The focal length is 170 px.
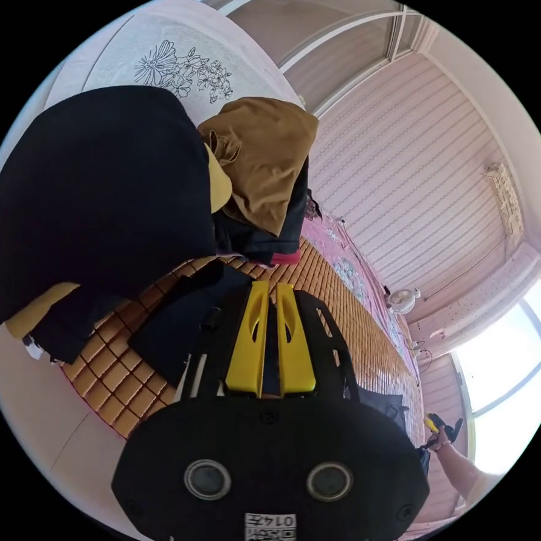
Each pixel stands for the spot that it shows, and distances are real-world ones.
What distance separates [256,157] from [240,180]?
0.06 meters

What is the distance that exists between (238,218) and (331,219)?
1398mm

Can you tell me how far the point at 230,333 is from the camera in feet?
0.26

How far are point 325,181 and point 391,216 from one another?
0.77 meters

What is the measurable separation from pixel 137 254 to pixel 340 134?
191.9cm

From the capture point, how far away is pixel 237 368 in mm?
63

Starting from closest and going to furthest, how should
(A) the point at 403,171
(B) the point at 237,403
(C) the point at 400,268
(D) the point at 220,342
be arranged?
1. (B) the point at 237,403
2. (D) the point at 220,342
3. (A) the point at 403,171
4. (C) the point at 400,268

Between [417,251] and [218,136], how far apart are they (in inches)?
82.51

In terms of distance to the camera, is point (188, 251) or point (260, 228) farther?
point (260, 228)

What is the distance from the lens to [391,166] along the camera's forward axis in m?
1.23

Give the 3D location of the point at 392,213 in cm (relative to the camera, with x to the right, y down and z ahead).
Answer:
(123.3, -60.4, 141.7)

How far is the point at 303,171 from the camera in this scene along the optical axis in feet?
1.02

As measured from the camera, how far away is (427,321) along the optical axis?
1.57 meters

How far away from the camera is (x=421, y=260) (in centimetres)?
146.2

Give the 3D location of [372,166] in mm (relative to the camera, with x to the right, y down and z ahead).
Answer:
(973, -1025, 1303)

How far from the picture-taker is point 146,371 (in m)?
0.15

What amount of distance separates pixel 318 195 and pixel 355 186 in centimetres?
39.5

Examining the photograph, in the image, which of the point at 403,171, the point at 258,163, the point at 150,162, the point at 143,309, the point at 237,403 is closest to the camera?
the point at 237,403

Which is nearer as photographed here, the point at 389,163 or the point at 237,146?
the point at 237,146

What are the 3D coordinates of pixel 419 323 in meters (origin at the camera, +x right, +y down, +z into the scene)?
(1.955, 0.668, 1.652)

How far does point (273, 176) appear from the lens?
0.863 feet

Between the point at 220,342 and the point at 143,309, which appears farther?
the point at 143,309

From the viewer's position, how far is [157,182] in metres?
0.12
